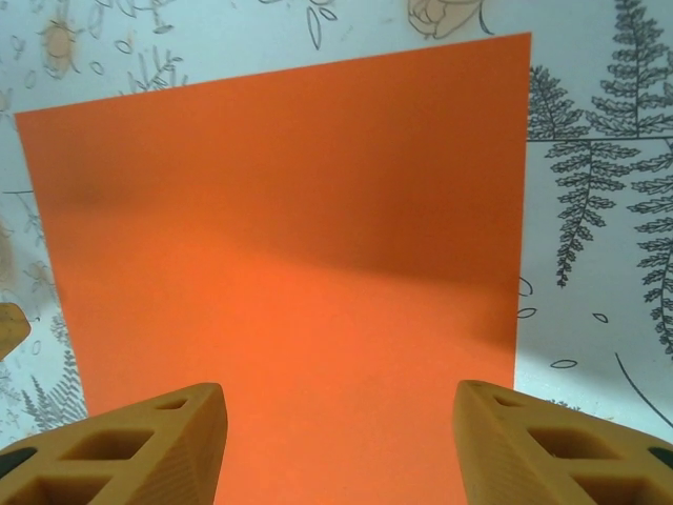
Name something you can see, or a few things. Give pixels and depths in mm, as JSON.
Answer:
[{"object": "paper", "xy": [294, 242], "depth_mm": 126}]

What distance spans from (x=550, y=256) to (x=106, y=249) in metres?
0.16

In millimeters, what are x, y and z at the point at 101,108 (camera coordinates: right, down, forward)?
(-85, -51, 148)

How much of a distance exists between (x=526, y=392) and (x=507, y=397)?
0.03 m

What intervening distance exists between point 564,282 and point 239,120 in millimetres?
99

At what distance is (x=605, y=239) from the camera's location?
0.09 meters

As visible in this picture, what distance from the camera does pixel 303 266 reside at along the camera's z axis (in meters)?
0.13

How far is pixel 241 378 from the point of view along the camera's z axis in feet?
0.50

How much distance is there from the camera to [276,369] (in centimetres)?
14.4

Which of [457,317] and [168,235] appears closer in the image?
[457,317]

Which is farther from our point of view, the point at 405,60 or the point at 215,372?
the point at 215,372

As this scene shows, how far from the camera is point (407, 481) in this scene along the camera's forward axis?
13.1 cm

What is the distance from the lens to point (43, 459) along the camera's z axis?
0.06 m

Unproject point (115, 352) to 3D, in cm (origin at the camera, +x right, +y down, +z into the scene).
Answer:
(-9.9, 4.5, 18.4)

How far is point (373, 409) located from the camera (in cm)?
13.0

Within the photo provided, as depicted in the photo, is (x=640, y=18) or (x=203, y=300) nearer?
(x=640, y=18)

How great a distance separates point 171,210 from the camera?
0.15m

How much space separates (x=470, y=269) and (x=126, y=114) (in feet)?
0.41
